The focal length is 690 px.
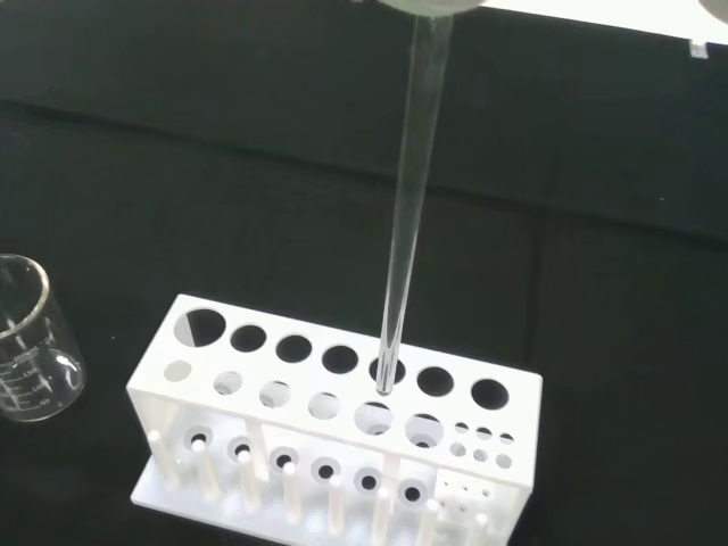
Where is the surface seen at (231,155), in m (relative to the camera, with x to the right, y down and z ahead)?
(-0.131, -0.115, 0.671)

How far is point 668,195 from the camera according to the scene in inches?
25.97

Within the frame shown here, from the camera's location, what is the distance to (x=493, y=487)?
1.434ft

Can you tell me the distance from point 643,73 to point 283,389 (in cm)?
60.5

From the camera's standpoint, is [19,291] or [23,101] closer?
[19,291]

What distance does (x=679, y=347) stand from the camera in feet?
1.782

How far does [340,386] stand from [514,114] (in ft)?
1.452

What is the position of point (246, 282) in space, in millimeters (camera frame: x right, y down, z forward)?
(-99, 7, 568)

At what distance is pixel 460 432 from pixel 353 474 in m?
0.102

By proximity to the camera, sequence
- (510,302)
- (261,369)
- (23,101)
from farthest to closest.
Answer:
1. (23,101)
2. (510,302)
3. (261,369)

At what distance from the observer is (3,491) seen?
0.446 metres

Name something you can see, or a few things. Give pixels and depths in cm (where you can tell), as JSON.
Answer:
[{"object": "glass rod", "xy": [408, 216]}, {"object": "white test tube rack", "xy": [342, 432], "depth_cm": 38.1}]

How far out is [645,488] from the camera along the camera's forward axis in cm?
46.6

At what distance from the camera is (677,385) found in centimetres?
52.0

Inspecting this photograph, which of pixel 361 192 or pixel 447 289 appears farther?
pixel 361 192

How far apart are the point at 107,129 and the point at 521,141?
1.351 feet

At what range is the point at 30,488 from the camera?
1.470 ft

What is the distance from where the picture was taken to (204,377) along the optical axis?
15.85 inches
